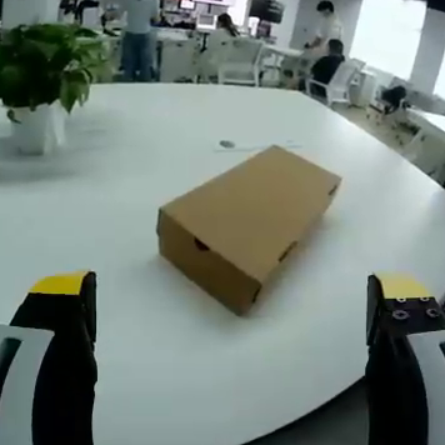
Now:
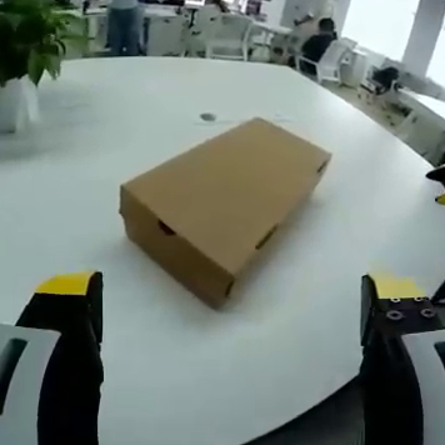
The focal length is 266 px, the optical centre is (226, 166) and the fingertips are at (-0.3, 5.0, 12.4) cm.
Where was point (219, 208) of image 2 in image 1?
[246, 227]
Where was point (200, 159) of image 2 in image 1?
[227, 185]
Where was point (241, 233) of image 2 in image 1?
[266, 248]
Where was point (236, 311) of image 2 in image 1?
[260, 319]
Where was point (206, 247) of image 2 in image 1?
[237, 260]
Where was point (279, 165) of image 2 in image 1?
[295, 190]
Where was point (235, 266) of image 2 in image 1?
[262, 276]
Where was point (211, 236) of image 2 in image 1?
[241, 251]
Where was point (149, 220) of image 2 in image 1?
[184, 238]
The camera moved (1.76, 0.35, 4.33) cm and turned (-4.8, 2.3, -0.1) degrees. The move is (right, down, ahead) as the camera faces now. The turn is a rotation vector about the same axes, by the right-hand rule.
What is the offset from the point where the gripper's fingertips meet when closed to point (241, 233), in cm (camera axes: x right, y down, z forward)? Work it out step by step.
In image 1: (266, 248)
Lens distortion: too large to triangulate
Estimated depth ≈ 25.6 cm
Right of the camera ≈ 1.5 cm
Down from the camera ≈ 6.6 cm
From the fingertips = (right, down, depth) - fingertips = (1.5, 6.6, 25.6) - (-0.3, 5.0, 12.4) = (1.8, 1.6, 13.2) cm
Between the fingers? no
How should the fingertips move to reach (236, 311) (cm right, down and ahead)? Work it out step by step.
In image 1: (260, 319)
Lens distortion: too large to triangulate
Estimated depth ≈ 27.2 cm
Right of the camera ≈ 1.2 cm
Down from the camera ≈ 16.7 cm
From the fingertips = (right, down, depth) - fingertips = (1.2, 16.7, 27.2) - (-0.3, 5.0, 12.4) = (1.5, 11.7, 14.8) cm
Between the fingers? no
